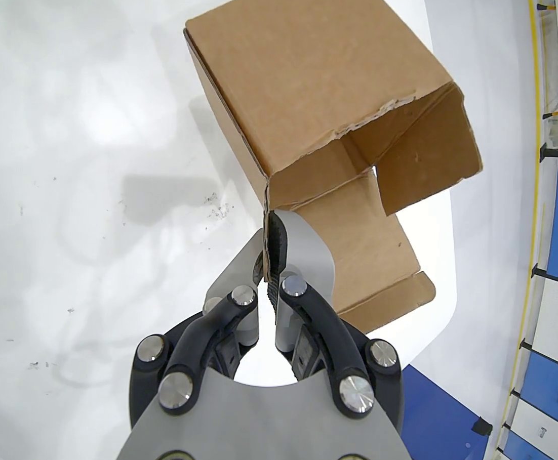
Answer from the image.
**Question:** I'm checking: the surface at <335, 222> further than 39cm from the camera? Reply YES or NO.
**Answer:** NO

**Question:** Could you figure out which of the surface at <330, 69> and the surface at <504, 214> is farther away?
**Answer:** The surface at <504, 214>

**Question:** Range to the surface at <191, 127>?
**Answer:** 18.8cm

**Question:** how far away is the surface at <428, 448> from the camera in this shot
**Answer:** 37.7cm

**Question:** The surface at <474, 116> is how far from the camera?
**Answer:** 145.1cm

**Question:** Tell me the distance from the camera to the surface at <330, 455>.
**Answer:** 4.8cm

